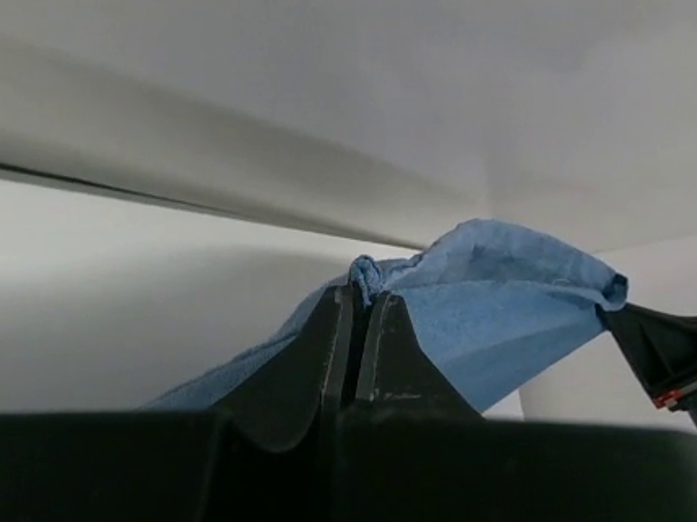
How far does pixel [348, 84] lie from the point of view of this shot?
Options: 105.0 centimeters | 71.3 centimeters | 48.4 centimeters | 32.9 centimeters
32.9 centimeters
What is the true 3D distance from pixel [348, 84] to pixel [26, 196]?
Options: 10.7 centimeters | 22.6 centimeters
22.6 centimeters
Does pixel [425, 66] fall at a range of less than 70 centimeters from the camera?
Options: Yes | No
Yes
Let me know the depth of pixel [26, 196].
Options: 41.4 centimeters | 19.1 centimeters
41.4 centimeters
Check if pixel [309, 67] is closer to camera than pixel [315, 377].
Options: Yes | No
No
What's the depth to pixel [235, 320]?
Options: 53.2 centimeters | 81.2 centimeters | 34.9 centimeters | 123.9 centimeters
53.2 centimeters
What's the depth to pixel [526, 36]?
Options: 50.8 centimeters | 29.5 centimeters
29.5 centimeters
